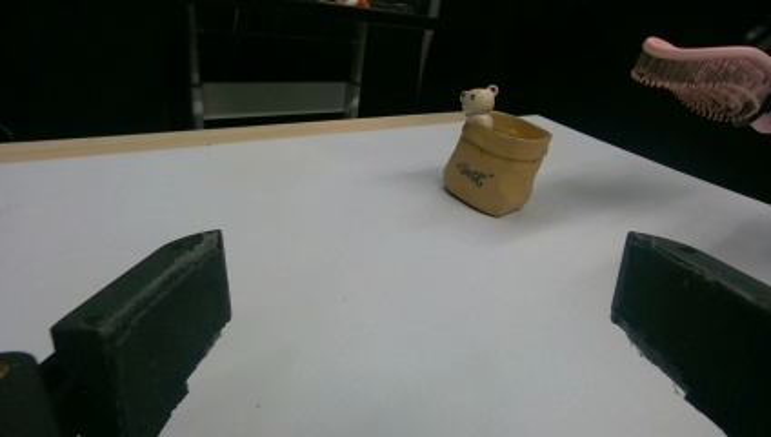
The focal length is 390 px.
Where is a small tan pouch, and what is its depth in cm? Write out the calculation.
Location: (491, 168)
Opposite edges: (457, 144), (533, 179)
Span in pixels = sqrt((533 - 457)^2 + (179 - 144)^2) = 84 px
Real span: about 7.5 cm
Distance from the camera = focal length * real span / span in pixels = 390 * 7.5 / 84 = 34.8 cm
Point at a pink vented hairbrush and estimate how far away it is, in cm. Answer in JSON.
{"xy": [715, 77], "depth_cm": 29.3}
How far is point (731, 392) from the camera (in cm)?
6.5
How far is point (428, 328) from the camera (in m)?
0.230
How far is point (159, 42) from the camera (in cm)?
120.3
